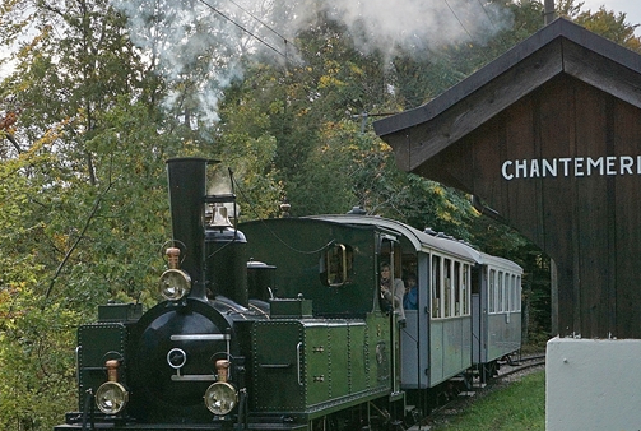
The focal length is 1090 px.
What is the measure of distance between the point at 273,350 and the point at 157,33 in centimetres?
1653

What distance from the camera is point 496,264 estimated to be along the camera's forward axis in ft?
79.2

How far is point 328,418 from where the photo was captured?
12.1 m

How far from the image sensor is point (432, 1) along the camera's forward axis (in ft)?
91.1

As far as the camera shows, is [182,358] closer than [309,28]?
Yes

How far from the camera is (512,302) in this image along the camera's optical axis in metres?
27.8

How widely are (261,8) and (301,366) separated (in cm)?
2176

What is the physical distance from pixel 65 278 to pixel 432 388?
250 inches

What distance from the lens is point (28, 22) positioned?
2220 cm

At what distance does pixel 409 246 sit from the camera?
1511 centimetres

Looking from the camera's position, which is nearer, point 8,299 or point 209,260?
point 209,260

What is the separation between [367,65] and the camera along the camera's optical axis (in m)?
37.5

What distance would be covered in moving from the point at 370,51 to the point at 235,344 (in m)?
27.5

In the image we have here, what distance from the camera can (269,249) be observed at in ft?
46.7

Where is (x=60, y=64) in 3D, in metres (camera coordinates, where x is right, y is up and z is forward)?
(-6.13, 3.57, 25.31)

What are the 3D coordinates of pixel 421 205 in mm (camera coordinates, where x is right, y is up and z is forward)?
(2772, 250, 30980)

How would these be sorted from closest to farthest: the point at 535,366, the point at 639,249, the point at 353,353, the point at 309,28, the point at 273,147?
the point at 639,249 → the point at 353,353 → the point at 273,147 → the point at 535,366 → the point at 309,28

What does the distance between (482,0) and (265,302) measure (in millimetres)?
33206

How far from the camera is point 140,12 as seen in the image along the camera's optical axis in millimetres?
25483

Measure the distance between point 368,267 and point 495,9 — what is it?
29.7 metres

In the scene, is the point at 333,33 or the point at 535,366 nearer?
the point at 535,366

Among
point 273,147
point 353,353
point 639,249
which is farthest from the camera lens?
point 273,147

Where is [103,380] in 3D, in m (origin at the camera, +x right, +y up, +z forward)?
(-2.18, -1.66, 10.71)
